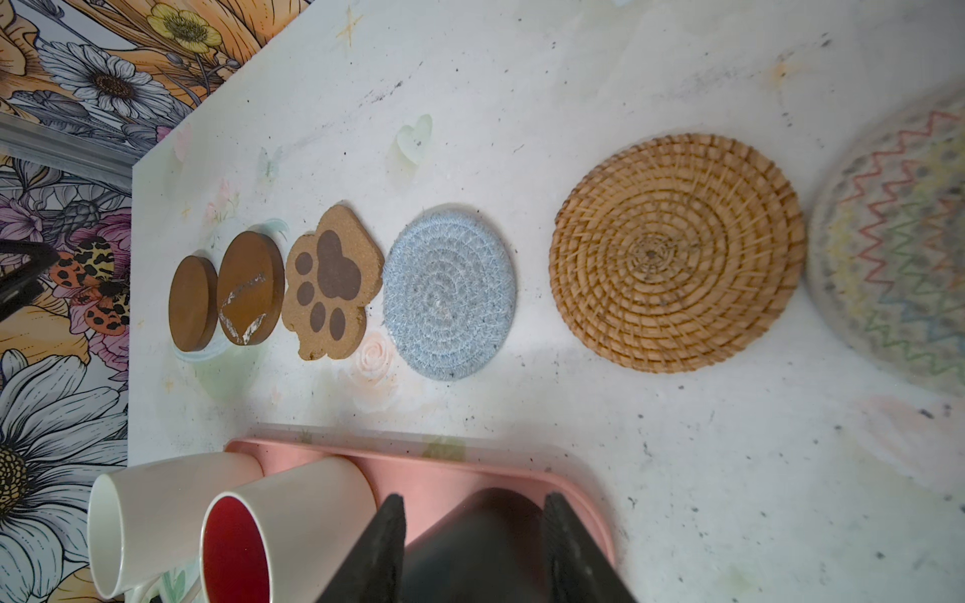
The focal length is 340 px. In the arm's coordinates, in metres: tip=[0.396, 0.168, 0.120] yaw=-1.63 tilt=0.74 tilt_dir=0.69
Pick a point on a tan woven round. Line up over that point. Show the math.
Tan woven round: pixel (676, 253)
Spot straight below the gripper: (572, 426)
Offset right in the picture ≈ 0.051 m
Offset up in the picture ≈ 0.083 m
Picture right, in the arm's axes = (cos(yaw), sin(yaw)) = (cos(-1.63), sin(-1.63)) = (-0.059, -0.998)
Picture up, in the arm's axes = (-sin(yaw), cos(yaw)) = (0.998, -0.059)
Move = offset right · picture right + offset up · picture up = 0.051 · (-0.059, -0.998) + 0.083 · (0.998, -0.059) = (0.080, -0.056) m
Target = tip + move = (0.396, 0.168) + (0.080, -0.056) = (0.476, 0.112) m
Distance to move = √(0.080² + (-0.056)²) = 0.098 m
Lined up to begin with (within 0.02 m)? 0.098 ≥ 0.02, so no
